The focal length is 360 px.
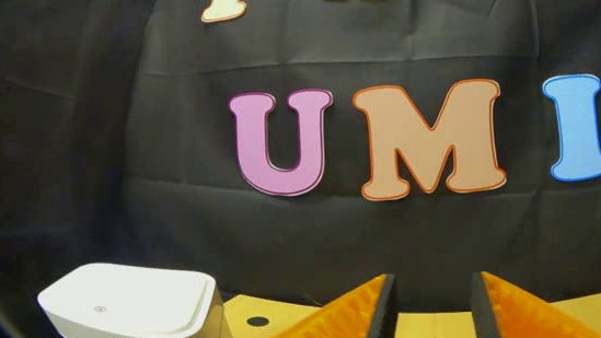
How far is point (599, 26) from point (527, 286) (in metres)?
0.777

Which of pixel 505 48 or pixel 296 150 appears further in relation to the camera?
pixel 296 150

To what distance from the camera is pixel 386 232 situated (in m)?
0.829

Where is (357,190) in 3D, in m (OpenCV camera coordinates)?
(0.138, 0.062, 0.853)

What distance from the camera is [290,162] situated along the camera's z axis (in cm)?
92.4

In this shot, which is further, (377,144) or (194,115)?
(194,115)

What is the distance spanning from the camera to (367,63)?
801 mm

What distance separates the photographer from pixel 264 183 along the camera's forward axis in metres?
0.952

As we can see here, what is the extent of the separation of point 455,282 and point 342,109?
56.9 centimetres

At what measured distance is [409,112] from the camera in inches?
29.94

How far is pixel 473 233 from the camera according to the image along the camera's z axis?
73.9 centimetres

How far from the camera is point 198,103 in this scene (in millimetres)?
1020

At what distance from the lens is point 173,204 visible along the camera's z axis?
41.24 inches

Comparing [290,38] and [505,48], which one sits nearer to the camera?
[505,48]

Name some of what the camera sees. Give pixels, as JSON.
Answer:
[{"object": "white desktop bin", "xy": [129, 323]}]

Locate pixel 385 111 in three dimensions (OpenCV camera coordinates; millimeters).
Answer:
(199, -155, 786)

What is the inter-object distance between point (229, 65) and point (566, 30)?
3.028ft

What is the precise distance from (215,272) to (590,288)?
1.041 meters
